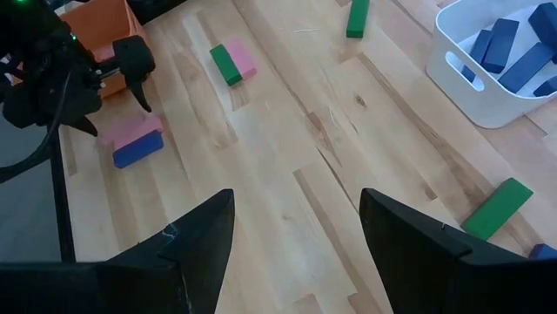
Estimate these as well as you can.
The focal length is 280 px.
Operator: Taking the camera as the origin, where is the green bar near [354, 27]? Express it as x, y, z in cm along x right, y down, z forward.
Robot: (11.4, -18.7, 41.3)
